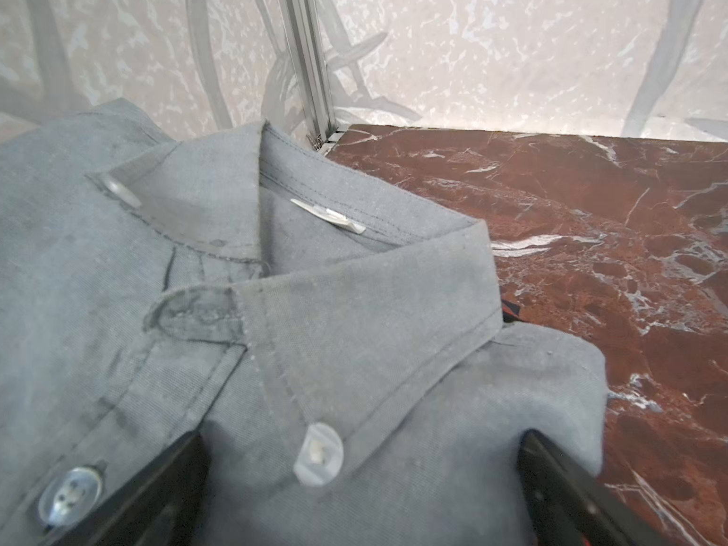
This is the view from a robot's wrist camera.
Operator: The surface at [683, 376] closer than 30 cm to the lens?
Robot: Yes
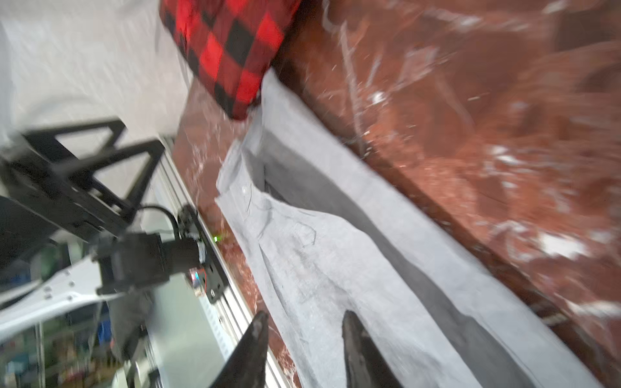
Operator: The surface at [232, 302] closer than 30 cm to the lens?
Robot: No
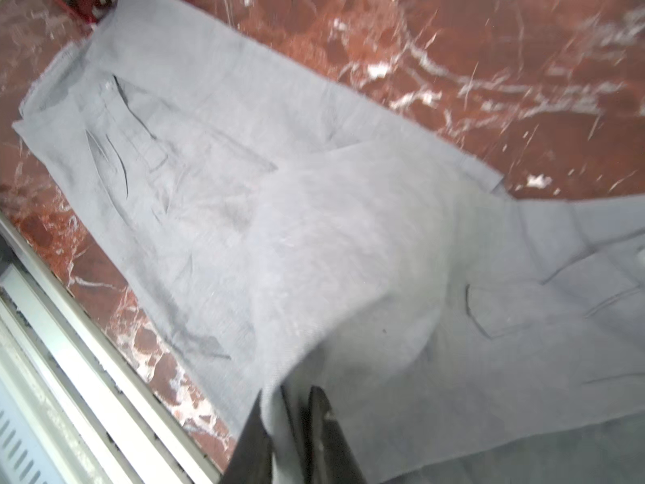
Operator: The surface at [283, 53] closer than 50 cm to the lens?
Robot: Yes
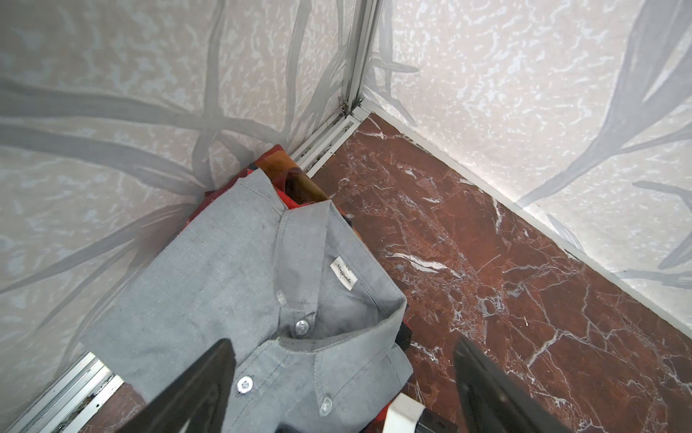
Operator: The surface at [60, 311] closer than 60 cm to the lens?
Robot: Yes
